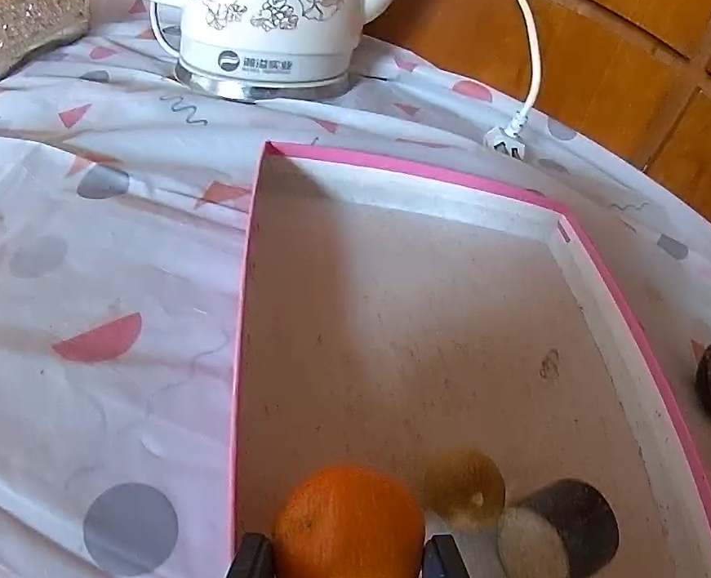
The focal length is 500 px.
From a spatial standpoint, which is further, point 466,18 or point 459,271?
point 466,18

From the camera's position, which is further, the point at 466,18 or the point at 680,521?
the point at 466,18

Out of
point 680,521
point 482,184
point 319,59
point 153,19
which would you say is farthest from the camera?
point 153,19

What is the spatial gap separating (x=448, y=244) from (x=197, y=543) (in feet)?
0.653

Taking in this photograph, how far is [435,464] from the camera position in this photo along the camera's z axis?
0.150 metres

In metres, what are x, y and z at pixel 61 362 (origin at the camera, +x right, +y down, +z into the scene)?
(-0.112, 0.022, 0.167)

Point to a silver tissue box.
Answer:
(0, 23)

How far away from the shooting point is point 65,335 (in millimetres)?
176

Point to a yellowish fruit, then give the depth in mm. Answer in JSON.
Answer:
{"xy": [465, 488], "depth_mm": 142}

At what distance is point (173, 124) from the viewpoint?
30.8 centimetres

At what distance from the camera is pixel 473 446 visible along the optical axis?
17.9cm

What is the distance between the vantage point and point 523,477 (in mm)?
175

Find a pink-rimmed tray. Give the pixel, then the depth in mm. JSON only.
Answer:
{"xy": [513, 350], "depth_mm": 225}

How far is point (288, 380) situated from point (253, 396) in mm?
15

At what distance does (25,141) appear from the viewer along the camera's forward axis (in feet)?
0.865

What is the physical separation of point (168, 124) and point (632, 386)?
315 mm

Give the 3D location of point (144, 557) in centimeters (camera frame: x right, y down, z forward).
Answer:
(-6.4, 7.6, 12.3)

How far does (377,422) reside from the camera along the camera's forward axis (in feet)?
0.580

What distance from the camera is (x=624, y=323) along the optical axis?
0.757ft

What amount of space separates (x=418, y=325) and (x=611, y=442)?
104mm

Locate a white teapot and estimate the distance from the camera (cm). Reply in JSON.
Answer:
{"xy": [273, 2], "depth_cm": 32.0}
